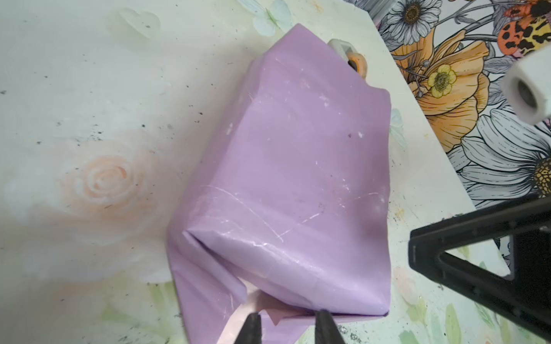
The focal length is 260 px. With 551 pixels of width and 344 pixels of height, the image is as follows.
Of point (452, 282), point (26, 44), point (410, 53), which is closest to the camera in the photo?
point (452, 282)

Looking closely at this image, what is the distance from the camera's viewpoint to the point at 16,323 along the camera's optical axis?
0.137 metres

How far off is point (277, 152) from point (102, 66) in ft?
0.537

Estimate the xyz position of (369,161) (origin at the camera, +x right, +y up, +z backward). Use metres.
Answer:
(0.079, 0.008, -0.215)

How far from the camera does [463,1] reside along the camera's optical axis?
1.710 ft

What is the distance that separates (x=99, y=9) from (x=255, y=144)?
0.202 metres

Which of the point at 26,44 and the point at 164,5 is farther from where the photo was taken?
the point at 164,5

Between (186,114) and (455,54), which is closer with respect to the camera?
(186,114)

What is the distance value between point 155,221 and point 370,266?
15.1 centimetres

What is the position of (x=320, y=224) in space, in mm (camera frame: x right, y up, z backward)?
(28, -31, -160)

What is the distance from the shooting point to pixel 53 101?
19.1 centimetres

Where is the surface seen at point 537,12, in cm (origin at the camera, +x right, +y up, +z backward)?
(46.2, 26.2, -43.7)

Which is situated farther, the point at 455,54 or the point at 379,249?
the point at 455,54

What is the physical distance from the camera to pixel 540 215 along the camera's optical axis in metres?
0.107

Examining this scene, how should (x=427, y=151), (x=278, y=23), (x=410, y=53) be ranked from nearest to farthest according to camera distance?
(x=278, y=23) → (x=427, y=151) → (x=410, y=53)

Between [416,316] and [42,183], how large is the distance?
0.352 meters

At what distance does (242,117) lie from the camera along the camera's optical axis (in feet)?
0.545

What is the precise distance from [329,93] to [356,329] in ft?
0.663

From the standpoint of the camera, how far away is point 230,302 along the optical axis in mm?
178

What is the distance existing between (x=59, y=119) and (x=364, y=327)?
0.292 metres

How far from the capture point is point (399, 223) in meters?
0.334

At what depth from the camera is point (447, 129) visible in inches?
22.46

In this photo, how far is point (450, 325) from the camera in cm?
30.2
